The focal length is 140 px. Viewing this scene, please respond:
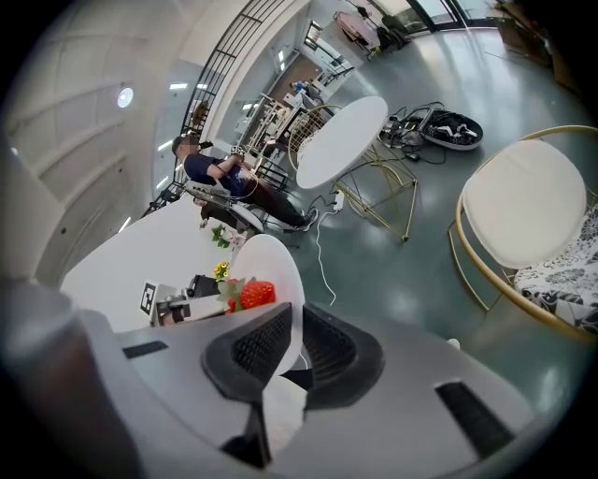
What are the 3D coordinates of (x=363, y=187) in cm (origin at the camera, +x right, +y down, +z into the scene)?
(57.5, -44.4, 115.1)

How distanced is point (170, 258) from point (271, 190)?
2.89m

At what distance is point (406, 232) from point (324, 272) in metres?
0.72

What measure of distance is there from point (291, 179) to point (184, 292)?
9.611 feet

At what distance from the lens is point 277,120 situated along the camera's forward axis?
12.626 feet

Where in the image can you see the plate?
[273,265]

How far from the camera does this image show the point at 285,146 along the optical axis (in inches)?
81.33

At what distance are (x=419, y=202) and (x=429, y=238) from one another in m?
0.24

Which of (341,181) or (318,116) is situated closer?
(341,181)

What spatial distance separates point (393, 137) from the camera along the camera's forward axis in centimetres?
94.2

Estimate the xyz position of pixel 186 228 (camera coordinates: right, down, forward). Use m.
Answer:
(-2.612, -0.208, 2.803)

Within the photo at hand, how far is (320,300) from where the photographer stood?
1.12 meters

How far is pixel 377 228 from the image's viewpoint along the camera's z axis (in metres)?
0.92

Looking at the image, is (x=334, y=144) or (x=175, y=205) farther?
(x=175, y=205)

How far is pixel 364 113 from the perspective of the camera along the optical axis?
0.39 meters

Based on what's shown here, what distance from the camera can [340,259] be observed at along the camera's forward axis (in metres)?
1.11

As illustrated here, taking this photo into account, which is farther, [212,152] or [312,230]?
[212,152]

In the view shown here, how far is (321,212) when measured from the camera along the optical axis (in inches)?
60.28
